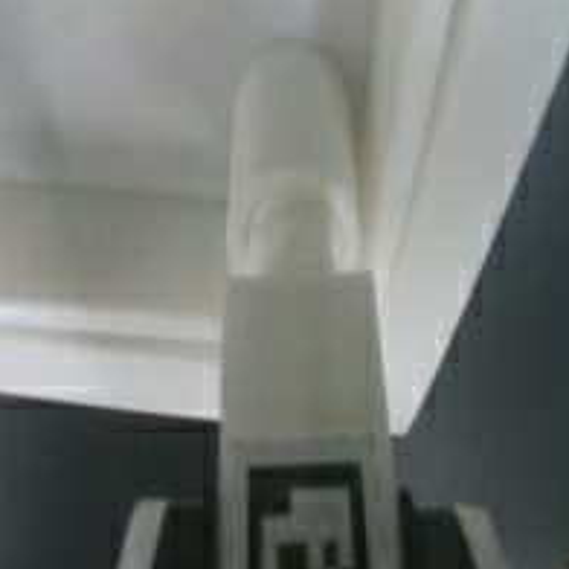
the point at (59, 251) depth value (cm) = 13.0
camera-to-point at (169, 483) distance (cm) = 25.4
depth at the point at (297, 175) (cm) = 10.3
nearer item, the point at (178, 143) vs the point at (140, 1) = point at (140, 1)
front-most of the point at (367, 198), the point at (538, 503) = point at (367, 198)
